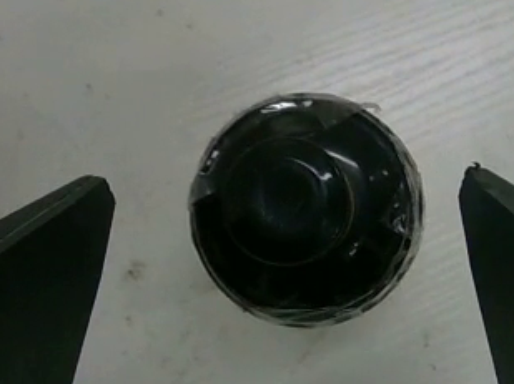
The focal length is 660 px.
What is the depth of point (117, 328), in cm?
26.0
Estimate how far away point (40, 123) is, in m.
0.28
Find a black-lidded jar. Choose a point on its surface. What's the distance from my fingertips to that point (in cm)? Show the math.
Where the fingertips would meet: at (283, 188), depth ~ 14.9 cm
Black-lidded jar: at (308, 205), depth ~ 14.8 cm
Forward = object depth - fingertip depth = 14.8 - 14.9 = -0.1 cm
Right of the fingertips ~ 0.6 cm
Down from the fingertips ~ 0.4 cm
Distance = sqrt(forward**2 + right**2 + down**2) = sqrt((-0.1)**2 + 0.6**2 + 0.4**2) = 0.7 cm
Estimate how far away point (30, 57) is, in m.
0.28
